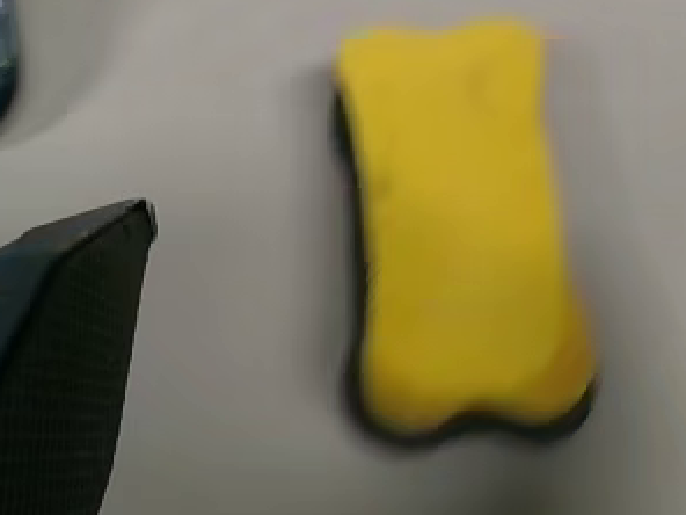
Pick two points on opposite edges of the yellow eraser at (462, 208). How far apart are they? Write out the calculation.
True span ≈ 6.8 cm
Opposite edges: (453, 28), (474, 431)
Span in pixels = √((474 - 453)² + (431 - 28)²) = 404 px
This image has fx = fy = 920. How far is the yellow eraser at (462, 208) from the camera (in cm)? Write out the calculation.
Distance = focal length · true span / span in pixels = 920 · 6.8 / 404 = 15.5 cm
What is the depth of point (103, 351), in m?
0.09
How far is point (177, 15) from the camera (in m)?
0.18
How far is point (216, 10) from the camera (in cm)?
17.6
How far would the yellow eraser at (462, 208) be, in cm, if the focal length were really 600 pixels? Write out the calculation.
Distance = focal length · true span / span in pixels = 600 · 6.8 / 404 = 10.1 cm
